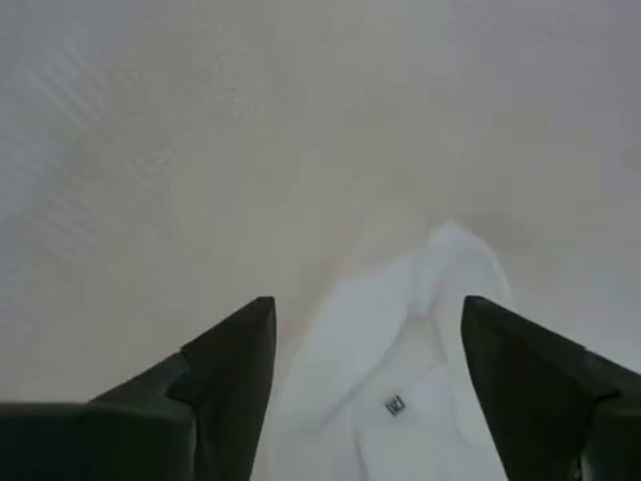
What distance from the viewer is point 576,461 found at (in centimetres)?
6.2

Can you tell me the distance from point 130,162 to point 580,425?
24.1cm

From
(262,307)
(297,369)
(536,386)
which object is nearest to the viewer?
(536,386)

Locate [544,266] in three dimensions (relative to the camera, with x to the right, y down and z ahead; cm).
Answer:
(12.2, 1.4, 23.2)

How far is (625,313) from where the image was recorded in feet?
0.71

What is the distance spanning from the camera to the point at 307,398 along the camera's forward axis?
21.7cm

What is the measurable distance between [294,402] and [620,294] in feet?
0.58

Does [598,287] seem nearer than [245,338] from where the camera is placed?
No

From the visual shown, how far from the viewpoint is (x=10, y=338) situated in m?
0.23

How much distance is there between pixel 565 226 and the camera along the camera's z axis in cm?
23.5

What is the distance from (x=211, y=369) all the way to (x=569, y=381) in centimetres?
5.5

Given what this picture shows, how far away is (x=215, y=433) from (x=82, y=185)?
0.697 ft

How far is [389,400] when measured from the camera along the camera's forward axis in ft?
0.72

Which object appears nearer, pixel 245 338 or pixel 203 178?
pixel 245 338

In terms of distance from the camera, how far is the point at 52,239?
9.26 inches

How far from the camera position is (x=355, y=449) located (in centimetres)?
21.4

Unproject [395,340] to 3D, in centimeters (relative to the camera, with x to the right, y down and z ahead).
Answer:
(3.9, 5.1, 22.0)
